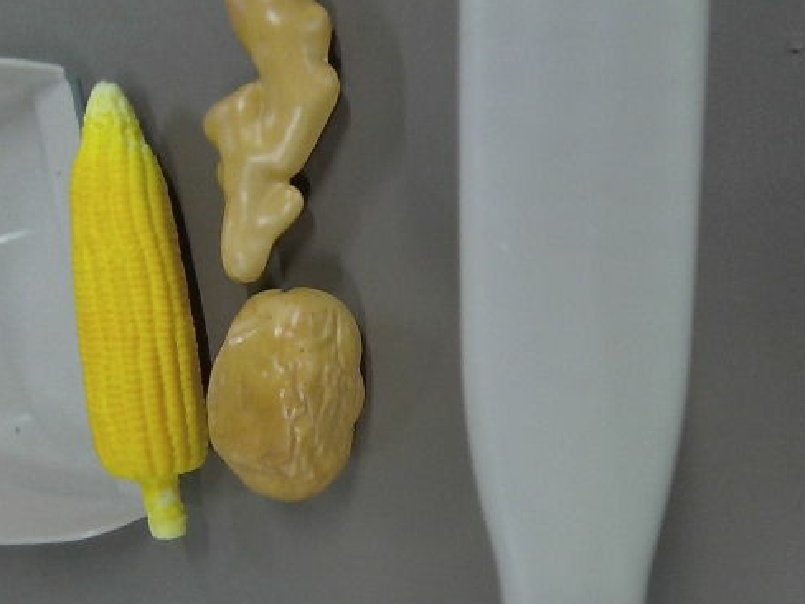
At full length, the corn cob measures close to 0.214 m.
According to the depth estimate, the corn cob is 0.341 m from the camera.
